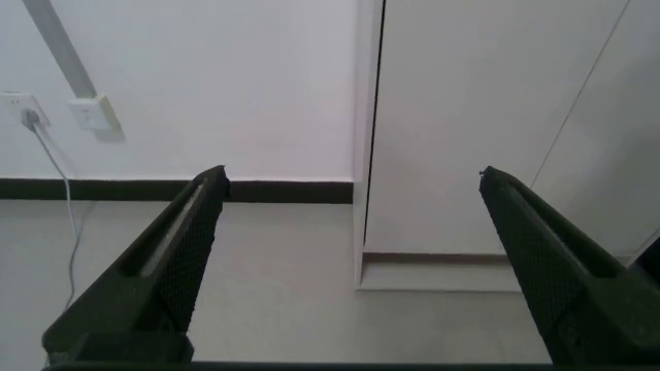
what is distance of the floor at (278,278) to the camera
1. 70.1cm 2. 38.8cm
1. 70.1cm
What is the distance between the floor at (278,278) and point (63,209), measured point to point?
1. 27.5cm 2. 59.3cm
2. 59.3cm
Point (414,17) nearer to the lens than point (241,152)?
1. Yes 2. No
1. Yes
Point (40,60) closer than point (77,248)?
1. No 2. Yes
2. Yes
Which is at less depth: point (503,23) or point (63,209)?
1. point (63,209) 2. point (503,23)
2. point (503,23)
What's the range from the camera to point (303,174)?
1. 27.5cm 2. 16.1cm 3. 46.8cm 4. 79.7cm
4. 79.7cm
